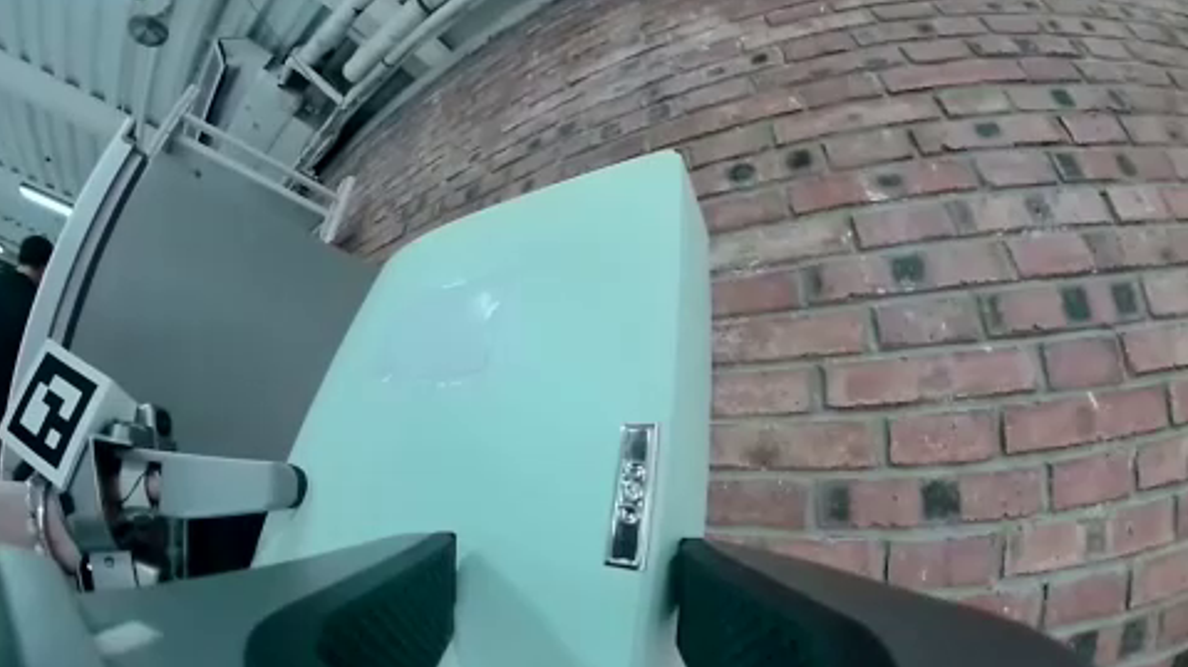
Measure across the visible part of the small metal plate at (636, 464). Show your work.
Real size ~ 3.5 cm
Opposite edges: (624, 565), (642, 425)
Size in the image = sqrt((642 - 624)**2 + (565 - 425)**2) = 141 px
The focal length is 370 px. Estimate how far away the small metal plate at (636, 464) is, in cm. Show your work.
Distance = focal length * real size / size in the image = 370 * 3.5 / 141 = 9.2 cm
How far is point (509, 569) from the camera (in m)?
0.091
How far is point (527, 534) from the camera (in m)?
0.094
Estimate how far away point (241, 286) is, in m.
0.435
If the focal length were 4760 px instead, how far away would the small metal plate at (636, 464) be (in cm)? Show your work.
Distance = focal length * real size / size in the image = 4760 * 3.5 / 141 = 118.2 cm
